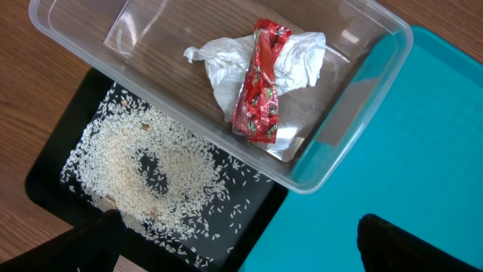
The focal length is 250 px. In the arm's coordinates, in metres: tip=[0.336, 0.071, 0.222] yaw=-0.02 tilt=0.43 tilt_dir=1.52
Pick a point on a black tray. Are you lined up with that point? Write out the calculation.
Black tray: pixel (68, 206)
Where the gripper would land: (239, 158)
Error right in the image ~ -0.219 m
Error up in the image ~ -0.064 m
Image right, in the arm's axes = (cos(yaw), sin(yaw)) = (cos(-0.02), sin(-0.02)) = (1.000, -0.020)
Image up, in the arm's axes = (-sin(yaw), cos(yaw)) = (0.020, 1.000)
Move = error right * image right + error up * image up = -0.219 * (1.000, -0.020) + (-0.064) * (0.020, 1.000) = (-0.220, -0.060) m
Target = tip + move = (0.336, 0.071) + (-0.220, -0.060) = (0.116, 0.011) m
Distance to move = sqrt((-0.220)**2 + (-0.060)**2) = 0.228 m
Lined up (within 0.02 m)? 0.228 >= 0.02, so no
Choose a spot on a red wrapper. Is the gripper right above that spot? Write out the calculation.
Red wrapper: pixel (255, 112)
Where the gripper would land: (239, 158)
Error right in the image ~ 0.017 m
Error up in the image ~ 0.055 m
Image right, in the arm's axes = (cos(yaw), sin(yaw)) = (cos(-0.02), sin(-0.02)) = (1.000, -0.020)
Image up, in the arm's axes = (-sin(yaw), cos(yaw)) = (0.020, 1.000)
Move = error right * image right + error up * image up = 0.017 * (1.000, -0.020) + 0.055 * (0.020, 1.000) = (0.018, 0.055) m
Target = tip + move = (0.336, 0.071) + (0.018, 0.055) = (0.354, 0.126) m
Distance to move = sqrt(0.018**2 + 0.055**2) = 0.058 m
Lined up (within 0.02 m)? 0.058 >= 0.02, so no
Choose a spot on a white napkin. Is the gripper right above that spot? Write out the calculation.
White napkin: pixel (225, 54)
Where the gripper would land: (239, 158)
Error right in the image ~ -0.016 m
Error up in the image ~ 0.117 m
Image right, in the arm's axes = (cos(yaw), sin(yaw)) = (cos(-0.02), sin(-0.02)) = (1.000, -0.020)
Image up, in the arm's axes = (-sin(yaw), cos(yaw)) = (0.020, 1.000)
Move = error right * image right + error up * image up = -0.016 * (1.000, -0.020) + 0.117 * (0.020, 1.000) = (-0.014, 0.117) m
Target = tip + move = (0.336, 0.071) + (-0.014, 0.117) = (0.322, 0.188) m
Distance to move = sqrt((-0.014)**2 + 0.117**2) = 0.118 m
Lined up (within 0.02 m)? 0.118 >= 0.02, so no
